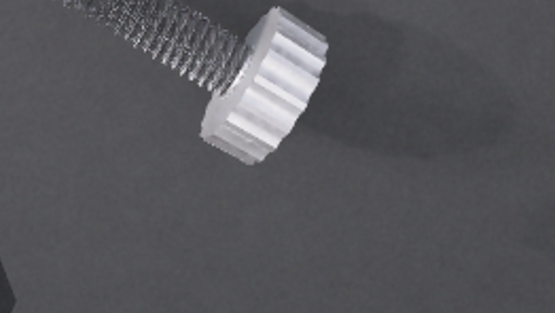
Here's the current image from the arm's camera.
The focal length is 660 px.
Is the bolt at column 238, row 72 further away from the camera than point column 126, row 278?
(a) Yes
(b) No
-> (b) No
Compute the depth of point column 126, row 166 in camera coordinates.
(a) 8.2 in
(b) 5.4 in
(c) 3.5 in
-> (a) 8.2 in
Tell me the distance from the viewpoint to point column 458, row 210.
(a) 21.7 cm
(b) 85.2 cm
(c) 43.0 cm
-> (a) 21.7 cm
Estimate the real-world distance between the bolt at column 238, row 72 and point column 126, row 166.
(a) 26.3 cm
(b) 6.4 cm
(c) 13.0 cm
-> (b) 6.4 cm
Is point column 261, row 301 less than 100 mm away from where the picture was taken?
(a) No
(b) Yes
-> (a) No
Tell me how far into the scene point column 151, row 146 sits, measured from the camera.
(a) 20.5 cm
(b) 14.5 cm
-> (a) 20.5 cm
